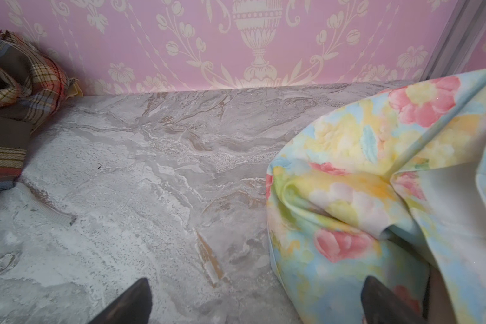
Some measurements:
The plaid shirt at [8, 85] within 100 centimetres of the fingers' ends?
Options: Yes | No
Yes

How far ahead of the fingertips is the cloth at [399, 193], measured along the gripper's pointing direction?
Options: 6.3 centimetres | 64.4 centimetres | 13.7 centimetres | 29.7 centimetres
6.3 centimetres

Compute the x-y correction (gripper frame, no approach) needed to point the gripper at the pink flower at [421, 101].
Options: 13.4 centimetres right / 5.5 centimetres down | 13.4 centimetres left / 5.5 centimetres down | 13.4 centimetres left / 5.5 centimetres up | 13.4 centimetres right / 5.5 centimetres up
13.4 centimetres right / 5.5 centimetres up

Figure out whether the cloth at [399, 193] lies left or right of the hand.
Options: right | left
right

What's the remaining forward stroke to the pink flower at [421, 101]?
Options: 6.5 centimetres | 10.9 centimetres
10.9 centimetres

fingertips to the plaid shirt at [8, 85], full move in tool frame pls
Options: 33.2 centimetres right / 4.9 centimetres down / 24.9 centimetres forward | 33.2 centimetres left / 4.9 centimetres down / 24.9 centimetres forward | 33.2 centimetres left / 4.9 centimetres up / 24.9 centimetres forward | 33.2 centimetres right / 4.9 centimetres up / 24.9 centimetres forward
33.2 centimetres left / 4.9 centimetres up / 24.9 centimetres forward

